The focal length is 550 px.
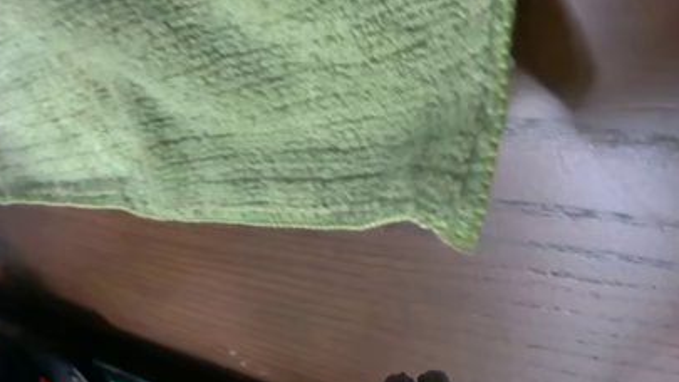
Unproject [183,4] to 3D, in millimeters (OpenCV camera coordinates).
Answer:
(-39, -47, 146)

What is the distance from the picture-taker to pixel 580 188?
11.0 centimetres

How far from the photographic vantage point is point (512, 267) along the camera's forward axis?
0.439 feet

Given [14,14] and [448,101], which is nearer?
[448,101]

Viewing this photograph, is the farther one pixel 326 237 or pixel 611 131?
pixel 326 237

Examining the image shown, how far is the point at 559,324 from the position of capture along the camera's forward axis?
0.443 ft

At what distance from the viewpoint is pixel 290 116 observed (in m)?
0.146

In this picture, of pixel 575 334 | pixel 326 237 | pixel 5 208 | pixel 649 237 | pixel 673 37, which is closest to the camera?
pixel 673 37

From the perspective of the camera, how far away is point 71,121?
214 mm

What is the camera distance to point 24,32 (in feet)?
0.633

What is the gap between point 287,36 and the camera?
0.131 m

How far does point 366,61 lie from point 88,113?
0.123 metres

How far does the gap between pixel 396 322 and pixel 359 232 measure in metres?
0.036

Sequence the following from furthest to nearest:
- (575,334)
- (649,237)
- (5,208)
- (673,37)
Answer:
1. (5,208)
2. (575,334)
3. (649,237)
4. (673,37)

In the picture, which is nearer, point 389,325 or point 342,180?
point 342,180

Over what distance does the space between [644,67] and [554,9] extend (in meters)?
0.019

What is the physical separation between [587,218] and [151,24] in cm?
12.1

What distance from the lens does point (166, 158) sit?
0.603 feet

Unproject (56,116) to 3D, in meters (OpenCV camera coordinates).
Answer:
(-0.104, -0.027, 0.218)

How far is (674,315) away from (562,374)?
0.138 ft

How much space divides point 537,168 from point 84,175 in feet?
0.619

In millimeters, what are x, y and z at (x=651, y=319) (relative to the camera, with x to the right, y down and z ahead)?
(73, 30, 118)

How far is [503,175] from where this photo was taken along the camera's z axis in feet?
0.393
